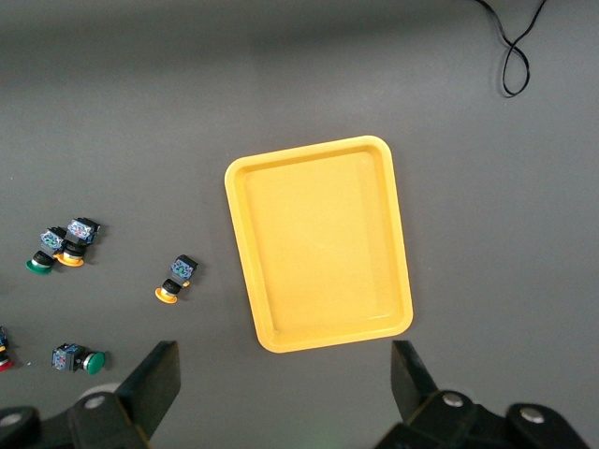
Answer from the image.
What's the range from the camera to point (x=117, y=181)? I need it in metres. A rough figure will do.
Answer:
0.61 metres
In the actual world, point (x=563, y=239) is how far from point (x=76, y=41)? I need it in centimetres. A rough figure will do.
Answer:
87 centimetres
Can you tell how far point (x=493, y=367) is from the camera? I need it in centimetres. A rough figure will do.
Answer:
65 centimetres
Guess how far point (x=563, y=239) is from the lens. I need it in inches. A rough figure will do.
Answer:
24 inches
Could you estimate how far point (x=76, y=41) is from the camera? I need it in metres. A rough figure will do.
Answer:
0.58 metres
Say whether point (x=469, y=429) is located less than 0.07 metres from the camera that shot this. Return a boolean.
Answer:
false
